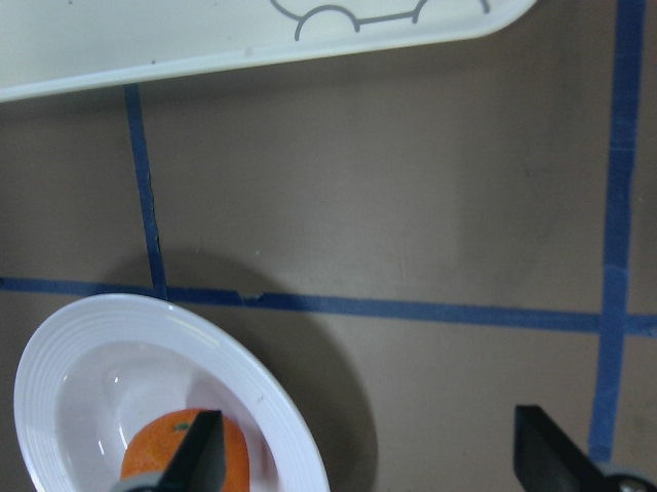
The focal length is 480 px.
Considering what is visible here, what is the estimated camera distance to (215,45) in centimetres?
24.2

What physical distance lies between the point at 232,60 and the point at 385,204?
10.5 cm

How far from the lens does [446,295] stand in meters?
0.235

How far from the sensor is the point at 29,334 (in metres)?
0.349

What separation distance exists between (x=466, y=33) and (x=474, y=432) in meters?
0.193

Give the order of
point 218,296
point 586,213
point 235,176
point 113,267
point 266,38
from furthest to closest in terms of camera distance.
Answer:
point 113,267 → point 218,296 → point 235,176 → point 266,38 → point 586,213

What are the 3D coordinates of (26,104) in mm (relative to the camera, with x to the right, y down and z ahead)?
(-189, -88, 294)

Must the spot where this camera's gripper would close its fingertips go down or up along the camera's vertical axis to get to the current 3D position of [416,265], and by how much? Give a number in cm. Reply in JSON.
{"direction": "up", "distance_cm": 4.8}

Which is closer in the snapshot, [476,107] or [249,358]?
[476,107]

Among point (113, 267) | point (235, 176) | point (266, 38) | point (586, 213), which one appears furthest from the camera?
point (113, 267)

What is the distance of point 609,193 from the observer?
201 mm

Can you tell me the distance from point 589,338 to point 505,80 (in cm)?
12.2

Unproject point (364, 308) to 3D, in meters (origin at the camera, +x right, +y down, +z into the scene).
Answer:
(0.018, 0.033, 0.252)

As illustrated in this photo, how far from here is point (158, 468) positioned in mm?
244

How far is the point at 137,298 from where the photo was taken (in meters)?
0.259

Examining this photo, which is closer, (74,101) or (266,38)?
(266,38)

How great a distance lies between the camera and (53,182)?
0.995ft

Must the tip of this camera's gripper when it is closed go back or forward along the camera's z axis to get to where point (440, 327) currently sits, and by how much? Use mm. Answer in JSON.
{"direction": "forward", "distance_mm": 80}

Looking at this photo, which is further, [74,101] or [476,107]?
[74,101]

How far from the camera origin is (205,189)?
10.50 inches

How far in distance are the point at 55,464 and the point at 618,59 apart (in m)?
0.404

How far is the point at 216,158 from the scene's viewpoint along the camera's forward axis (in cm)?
26.0

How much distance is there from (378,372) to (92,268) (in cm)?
19.5

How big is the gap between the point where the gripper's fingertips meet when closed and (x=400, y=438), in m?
0.117

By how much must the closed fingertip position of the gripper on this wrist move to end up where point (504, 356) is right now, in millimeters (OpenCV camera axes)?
(73, -4, 73)

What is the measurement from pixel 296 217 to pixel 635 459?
0.662 feet

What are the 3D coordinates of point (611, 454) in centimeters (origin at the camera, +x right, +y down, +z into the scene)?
(13.4, 10.0, 22.7)
